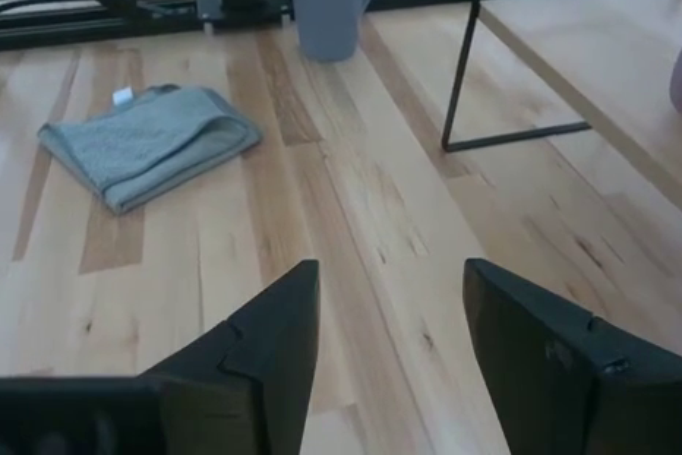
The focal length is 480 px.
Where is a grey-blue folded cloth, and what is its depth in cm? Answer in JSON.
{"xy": [148, 141], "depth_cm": 45.8}
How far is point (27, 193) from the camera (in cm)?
42.1
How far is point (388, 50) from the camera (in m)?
0.62
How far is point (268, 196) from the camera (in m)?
0.42
